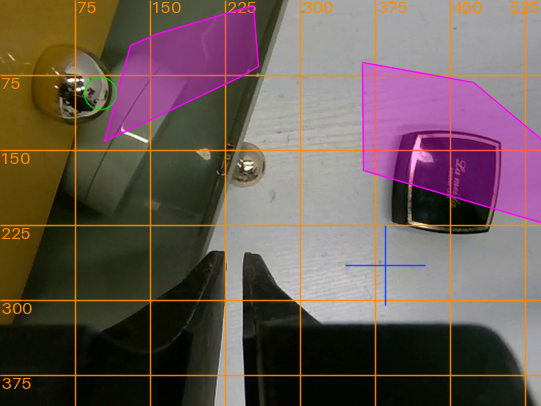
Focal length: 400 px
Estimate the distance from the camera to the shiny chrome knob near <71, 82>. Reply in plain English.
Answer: The shiny chrome knob near <71, 82> lies at roughly 11.4 centimeters from the camera.
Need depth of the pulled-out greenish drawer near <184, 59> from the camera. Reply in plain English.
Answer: Measured from the camera, the pulled-out greenish drawer near <184, 59> is 24.1 centimeters away.
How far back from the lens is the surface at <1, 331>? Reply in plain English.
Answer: Seen from the camera, the surface at <1, 331> lies at a depth of 3.3 centimeters.
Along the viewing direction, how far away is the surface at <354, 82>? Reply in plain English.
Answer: Looking through the camera, the surface at <354, 82> is about 27.5 centimeters away.
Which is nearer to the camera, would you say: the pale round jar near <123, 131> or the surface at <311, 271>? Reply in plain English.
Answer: Between the surface at <311, 271> and the pale round jar near <123, 131>, the nearer to the camera turns out to be the pale round jar near <123, 131>.
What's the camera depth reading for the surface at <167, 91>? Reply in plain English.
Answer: The surface at <167, 91> has a depth from the camera of 17.9 centimeters.
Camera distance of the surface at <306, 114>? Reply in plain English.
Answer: Seen from the camera, the surface at <306, 114> lies at a depth of 27.0 centimeters.
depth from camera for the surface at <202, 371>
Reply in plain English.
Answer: The surface at <202, 371> sits 9.7 centimeters from the camera.
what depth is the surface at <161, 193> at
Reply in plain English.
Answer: From where the picture was taken, the surface at <161, 193> is about 23.8 centimeters away.
